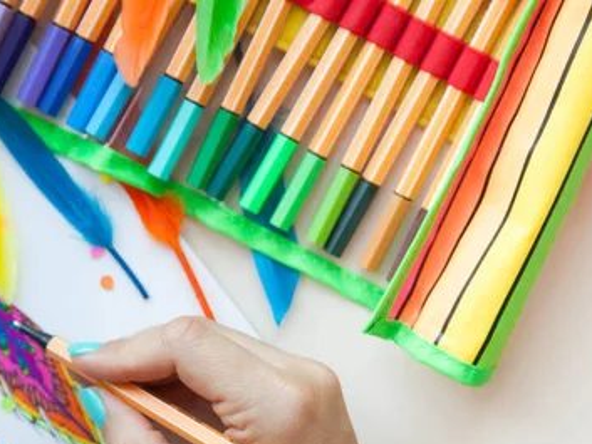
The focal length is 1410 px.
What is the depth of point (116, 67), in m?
0.53
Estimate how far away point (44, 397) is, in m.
0.54
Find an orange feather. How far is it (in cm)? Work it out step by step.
Pixel: (168, 232)
Edge pixels: (128, 185), (215, 319)
Apparent size = √((215 - 128)² + (319 - 185)²) = 160 px
True size ≈ 6.2 cm
Distance = focal length · true size / apparent size = 1410 · 6.2 / 160 = 54.6 cm
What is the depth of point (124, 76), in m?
0.52
